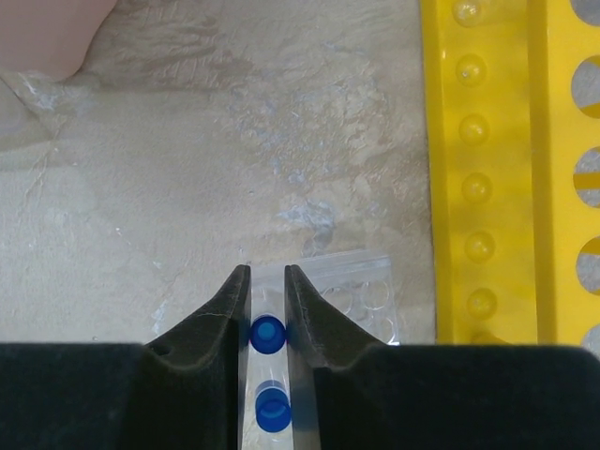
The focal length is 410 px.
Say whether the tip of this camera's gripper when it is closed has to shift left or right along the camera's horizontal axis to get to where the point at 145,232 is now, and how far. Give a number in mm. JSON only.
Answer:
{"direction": "left", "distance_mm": 71}

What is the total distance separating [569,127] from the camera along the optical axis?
14.8 cm

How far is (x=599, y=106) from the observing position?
16.0cm

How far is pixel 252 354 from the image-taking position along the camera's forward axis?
0.225 meters

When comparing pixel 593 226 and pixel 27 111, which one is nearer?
pixel 593 226

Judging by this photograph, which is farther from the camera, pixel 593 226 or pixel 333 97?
pixel 333 97

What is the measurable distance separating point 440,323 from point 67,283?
0.208m

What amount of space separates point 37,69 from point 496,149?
9.12 inches

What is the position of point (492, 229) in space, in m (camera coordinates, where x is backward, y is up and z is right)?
(-0.229, -0.002, 0.105)

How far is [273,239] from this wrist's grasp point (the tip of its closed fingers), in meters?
0.077

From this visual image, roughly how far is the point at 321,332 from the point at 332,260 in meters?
0.146

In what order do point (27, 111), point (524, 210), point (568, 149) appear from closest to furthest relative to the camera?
1. point (568, 149)
2. point (27, 111)
3. point (524, 210)

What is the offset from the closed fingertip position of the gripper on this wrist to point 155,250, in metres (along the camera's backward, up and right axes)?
(-0.066, 0.004, -0.066)

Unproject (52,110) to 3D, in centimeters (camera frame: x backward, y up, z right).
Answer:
(-20.5, 6.0, -13.0)

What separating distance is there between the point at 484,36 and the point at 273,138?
12.5 cm

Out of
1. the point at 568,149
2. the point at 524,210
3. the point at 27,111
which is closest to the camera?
the point at 568,149

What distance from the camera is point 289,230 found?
22.6 centimetres

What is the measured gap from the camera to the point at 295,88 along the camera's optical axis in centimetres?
22.5

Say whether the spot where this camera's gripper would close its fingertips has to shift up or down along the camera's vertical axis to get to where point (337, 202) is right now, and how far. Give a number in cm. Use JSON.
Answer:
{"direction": "up", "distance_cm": 3.0}

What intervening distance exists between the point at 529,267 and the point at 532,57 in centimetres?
12.4

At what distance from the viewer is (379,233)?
0.769 ft

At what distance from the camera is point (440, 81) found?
0.731ft

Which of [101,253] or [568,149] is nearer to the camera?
[568,149]

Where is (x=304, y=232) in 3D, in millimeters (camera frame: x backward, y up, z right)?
(-228, -4, 2)

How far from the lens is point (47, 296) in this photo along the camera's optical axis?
20.7 centimetres

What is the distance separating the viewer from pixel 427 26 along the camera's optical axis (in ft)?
0.753

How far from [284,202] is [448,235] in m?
0.090
